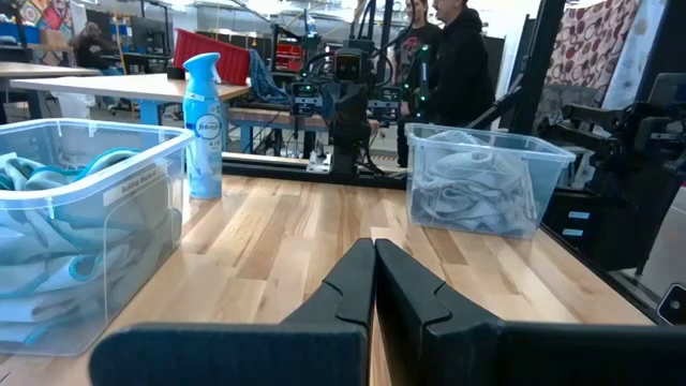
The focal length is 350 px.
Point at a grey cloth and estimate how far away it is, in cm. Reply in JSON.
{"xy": [473, 193], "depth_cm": 57.4}
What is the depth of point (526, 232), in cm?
58.5
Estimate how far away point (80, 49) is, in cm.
390.2
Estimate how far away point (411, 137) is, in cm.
54.7
